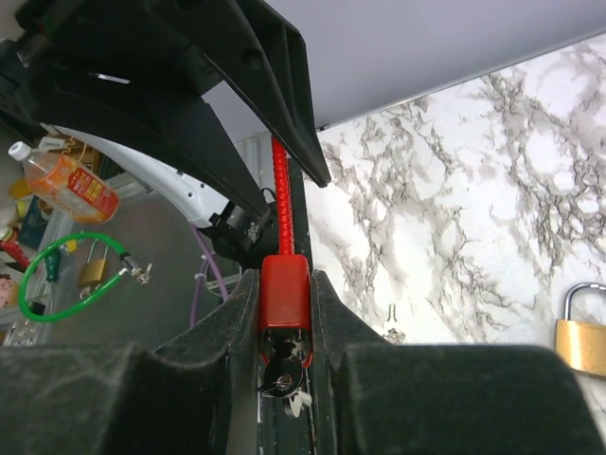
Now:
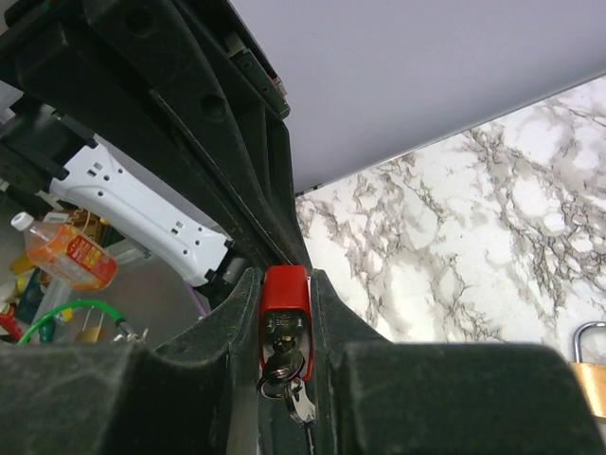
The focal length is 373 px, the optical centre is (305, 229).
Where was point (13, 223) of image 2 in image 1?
[11, 152]
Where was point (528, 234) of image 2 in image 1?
[536, 191]
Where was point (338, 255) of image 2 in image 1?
[342, 201]
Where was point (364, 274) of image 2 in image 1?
[366, 222]
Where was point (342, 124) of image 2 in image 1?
[354, 61]
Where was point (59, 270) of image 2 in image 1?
[60, 202]
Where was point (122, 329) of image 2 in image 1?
[127, 263]
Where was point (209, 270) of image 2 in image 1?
[214, 214]
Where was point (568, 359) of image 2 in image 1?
[557, 317]
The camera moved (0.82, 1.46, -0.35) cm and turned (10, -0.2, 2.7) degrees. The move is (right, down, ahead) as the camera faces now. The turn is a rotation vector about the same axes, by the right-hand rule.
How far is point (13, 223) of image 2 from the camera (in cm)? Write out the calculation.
Same point in image 1: (11, 152)
Lens distortion: small
Without the rotation = (11, 152) rotated by (-10, 0.2, -2.7) degrees = (16, 232)
Parallax in y = 232 - 223 = 9 px, too small to triangulate
Depth: about 65.8 cm
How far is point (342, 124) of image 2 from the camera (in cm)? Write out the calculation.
Same point in image 1: (354, 61)
Lens distortion: small
Without the rotation = (354, 61) rotated by (-10, 0.2, -2.7) degrees = (346, 132)
Parallax in y = 132 - 124 = 8 px, too small to triangulate
Depth: about 69.0 cm
